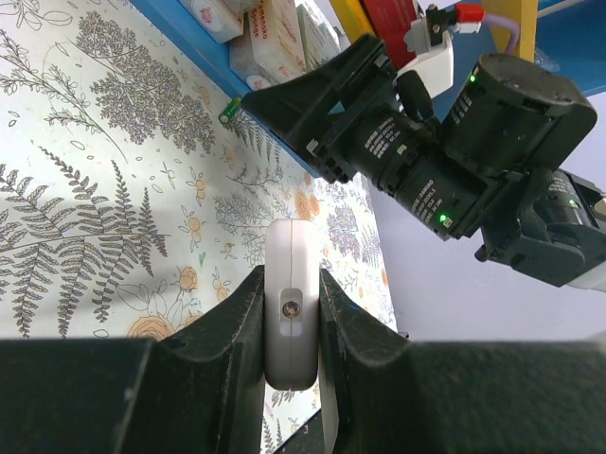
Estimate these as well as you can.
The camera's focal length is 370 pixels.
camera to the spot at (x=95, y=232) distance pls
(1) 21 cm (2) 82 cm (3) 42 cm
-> 1
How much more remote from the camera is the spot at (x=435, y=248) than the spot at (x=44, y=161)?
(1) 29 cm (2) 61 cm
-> 2
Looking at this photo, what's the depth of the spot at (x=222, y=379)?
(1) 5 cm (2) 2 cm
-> 1
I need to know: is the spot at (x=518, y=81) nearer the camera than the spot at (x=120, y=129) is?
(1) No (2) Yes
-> 2
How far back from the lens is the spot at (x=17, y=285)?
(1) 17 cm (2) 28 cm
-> 1
